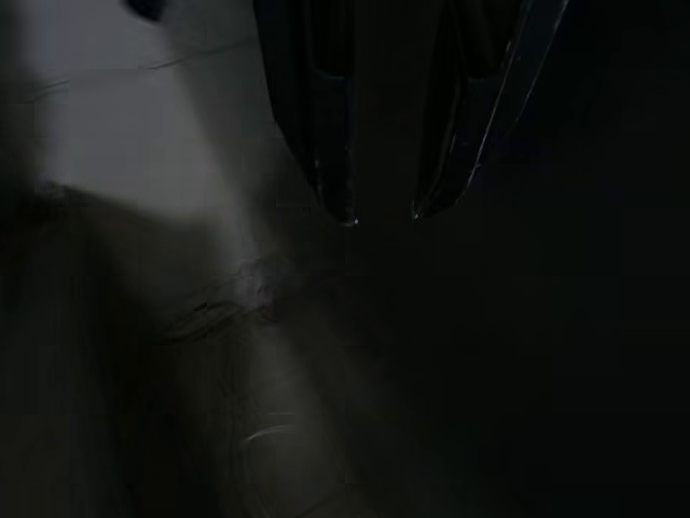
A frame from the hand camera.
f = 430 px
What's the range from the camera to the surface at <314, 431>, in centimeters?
81.1 centimetres.

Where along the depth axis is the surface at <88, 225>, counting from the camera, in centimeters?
84.6 centimetres.

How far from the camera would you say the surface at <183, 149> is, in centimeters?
86.3 centimetres.

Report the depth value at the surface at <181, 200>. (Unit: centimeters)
91.7 centimetres.

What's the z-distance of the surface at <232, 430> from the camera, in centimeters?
81.1 centimetres.

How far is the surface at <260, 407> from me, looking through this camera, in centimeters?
81.5 centimetres.

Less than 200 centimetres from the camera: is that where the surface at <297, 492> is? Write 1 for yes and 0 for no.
1

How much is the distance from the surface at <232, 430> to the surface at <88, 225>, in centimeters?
49.4 centimetres.

